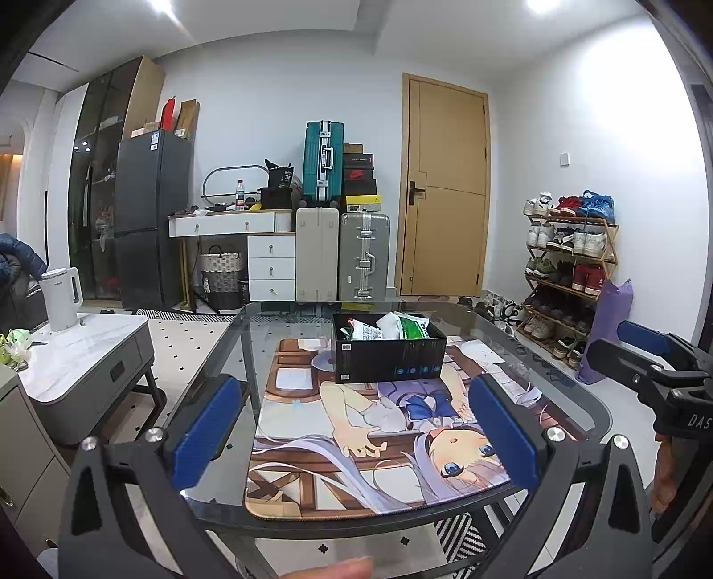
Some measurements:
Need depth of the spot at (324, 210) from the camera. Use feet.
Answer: 5.9 feet.
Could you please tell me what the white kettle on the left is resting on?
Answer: The side table with a white marbled top.
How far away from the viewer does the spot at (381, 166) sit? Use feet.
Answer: 7.2 feet.
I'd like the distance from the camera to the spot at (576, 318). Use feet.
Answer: 4.1 feet.
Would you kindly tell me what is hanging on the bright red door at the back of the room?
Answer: The door is light brown, not red, and nothing is hanging on it.
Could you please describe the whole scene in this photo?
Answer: A glass table with an illustrated mat and an open box stands in a bright, white-walled room, with parts of black and blue grippers in the foreground. Behind it are a wooden door, stacked suitcases, a white desk with drawers and a dark refrigerator. A rack full of shoes stands along the right wall, and a small side table with a white kettle is on the left.
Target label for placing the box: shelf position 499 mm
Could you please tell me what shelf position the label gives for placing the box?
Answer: The label gives a shelf position of 499 mm.
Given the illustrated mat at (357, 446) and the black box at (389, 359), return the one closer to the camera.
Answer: The illustrated mat.
